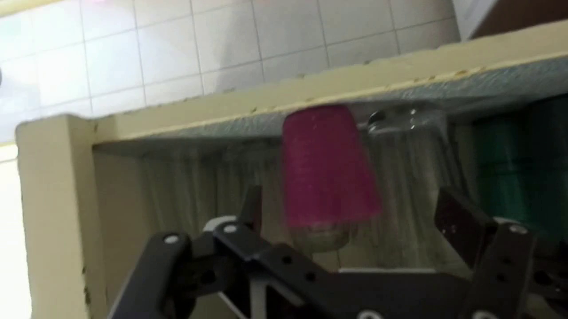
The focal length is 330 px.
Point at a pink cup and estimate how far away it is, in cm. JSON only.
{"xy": [328, 164], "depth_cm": 23.0}
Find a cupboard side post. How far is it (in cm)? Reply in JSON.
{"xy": [53, 199], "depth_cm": 23.5}
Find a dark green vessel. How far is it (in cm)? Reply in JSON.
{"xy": [501, 168], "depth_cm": 41.3}
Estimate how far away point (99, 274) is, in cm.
24.4
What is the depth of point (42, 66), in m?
0.612
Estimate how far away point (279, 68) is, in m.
0.535
